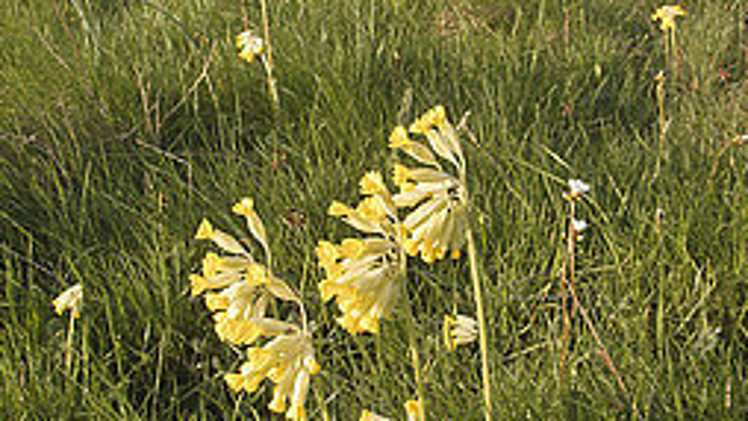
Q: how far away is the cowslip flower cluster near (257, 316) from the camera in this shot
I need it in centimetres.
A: 40.1 centimetres.
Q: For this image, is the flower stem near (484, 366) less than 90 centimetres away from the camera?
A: Yes.
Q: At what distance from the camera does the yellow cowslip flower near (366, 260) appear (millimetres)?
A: 388 millimetres.
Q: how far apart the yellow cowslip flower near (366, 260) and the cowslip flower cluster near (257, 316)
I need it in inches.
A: 1.8 inches.
